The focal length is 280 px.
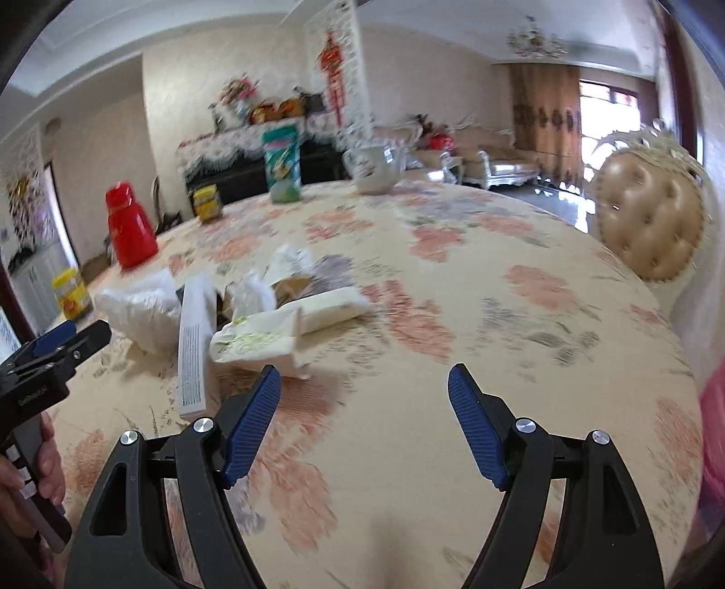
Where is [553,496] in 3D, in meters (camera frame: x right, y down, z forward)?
(0.119, 0.126, 0.113)

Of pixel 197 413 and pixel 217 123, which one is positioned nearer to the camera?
pixel 197 413

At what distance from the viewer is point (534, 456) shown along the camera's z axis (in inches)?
2.17

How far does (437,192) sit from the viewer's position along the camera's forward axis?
2.429 feet

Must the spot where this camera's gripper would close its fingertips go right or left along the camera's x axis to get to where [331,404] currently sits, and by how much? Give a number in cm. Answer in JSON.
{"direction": "left", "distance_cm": 2.8}

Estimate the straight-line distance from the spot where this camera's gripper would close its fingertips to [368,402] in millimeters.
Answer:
87

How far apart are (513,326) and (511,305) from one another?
0.039 meters

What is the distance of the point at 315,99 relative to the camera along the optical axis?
226.0cm

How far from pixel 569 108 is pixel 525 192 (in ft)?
6.767

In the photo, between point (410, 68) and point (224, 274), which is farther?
point (410, 68)

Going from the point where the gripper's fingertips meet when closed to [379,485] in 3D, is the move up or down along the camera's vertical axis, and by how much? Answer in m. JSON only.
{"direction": "down", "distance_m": 0.081}

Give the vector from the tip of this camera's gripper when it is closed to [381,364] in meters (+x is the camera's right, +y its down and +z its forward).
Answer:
(0.013, 0.020, 0.107)

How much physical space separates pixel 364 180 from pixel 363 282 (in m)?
0.479

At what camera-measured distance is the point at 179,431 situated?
18.2cm

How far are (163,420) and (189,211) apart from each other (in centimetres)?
265.1

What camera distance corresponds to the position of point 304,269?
0.325 metres

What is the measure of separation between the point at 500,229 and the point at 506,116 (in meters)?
5.653

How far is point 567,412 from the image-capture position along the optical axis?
162 millimetres

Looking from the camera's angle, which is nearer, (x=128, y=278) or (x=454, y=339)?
(x=454, y=339)

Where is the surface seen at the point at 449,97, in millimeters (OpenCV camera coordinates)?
(1331, -3189, 3422)

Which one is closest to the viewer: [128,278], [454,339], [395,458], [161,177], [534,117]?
[395,458]

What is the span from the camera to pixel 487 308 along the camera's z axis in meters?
0.283

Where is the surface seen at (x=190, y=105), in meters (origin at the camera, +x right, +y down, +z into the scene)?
(-1.678, -1.857, 1.782)

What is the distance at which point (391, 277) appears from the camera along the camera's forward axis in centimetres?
36.0

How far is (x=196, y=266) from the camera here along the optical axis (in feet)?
1.581

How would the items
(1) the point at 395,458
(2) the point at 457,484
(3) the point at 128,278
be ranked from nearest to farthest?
1. (2) the point at 457,484
2. (1) the point at 395,458
3. (3) the point at 128,278

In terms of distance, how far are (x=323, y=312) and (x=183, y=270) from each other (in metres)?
0.392
